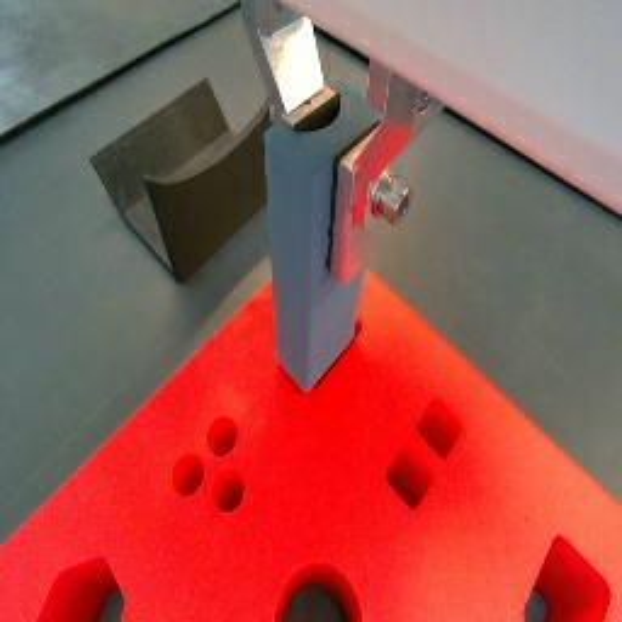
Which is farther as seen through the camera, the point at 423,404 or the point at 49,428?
the point at 49,428

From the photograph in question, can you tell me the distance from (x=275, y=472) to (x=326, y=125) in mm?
115

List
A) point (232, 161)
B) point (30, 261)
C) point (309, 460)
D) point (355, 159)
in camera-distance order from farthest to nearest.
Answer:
point (30, 261)
point (232, 161)
point (309, 460)
point (355, 159)

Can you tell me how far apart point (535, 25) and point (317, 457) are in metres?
0.151

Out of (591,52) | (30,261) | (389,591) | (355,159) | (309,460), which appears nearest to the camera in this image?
(591,52)

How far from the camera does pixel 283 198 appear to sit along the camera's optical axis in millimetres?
130

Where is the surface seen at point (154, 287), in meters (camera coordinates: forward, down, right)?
(0.285, -0.015, -0.112)

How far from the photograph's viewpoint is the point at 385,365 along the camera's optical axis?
0.658 feet

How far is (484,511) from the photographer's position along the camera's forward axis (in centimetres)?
16.8

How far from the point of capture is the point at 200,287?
28.6 cm

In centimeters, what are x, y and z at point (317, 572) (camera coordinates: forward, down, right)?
(16.8, 8.6, 0.6)

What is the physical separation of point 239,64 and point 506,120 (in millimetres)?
421

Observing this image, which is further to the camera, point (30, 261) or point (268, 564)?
point (30, 261)

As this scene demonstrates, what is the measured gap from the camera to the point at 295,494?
0.171 m

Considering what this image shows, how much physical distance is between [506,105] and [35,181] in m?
0.396

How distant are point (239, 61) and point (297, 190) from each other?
0.365 m

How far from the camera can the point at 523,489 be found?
172 mm

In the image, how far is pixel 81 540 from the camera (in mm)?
162

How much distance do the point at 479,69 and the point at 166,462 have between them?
0.555 ft

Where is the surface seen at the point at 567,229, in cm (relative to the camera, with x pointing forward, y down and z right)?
(31.3, -5.2, 21.9)

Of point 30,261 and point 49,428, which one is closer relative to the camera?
point 49,428

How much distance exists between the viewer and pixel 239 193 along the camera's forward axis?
294 millimetres

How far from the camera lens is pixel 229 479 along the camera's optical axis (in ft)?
0.587
